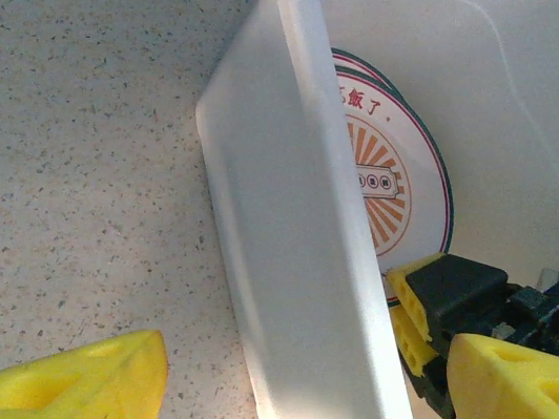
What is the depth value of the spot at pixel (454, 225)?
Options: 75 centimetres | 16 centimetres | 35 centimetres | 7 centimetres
35 centimetres
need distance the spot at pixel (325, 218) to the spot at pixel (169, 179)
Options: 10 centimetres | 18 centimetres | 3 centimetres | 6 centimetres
18 centimetres
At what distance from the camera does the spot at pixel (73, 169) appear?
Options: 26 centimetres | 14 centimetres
26 centimetres
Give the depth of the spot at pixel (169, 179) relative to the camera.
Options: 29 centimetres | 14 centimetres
29 centimetres
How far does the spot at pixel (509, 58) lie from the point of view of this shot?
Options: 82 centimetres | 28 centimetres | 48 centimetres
28 centimetres
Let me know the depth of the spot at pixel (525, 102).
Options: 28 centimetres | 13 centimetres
28 centimetres
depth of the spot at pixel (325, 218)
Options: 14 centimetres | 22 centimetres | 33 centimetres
14 centimetres
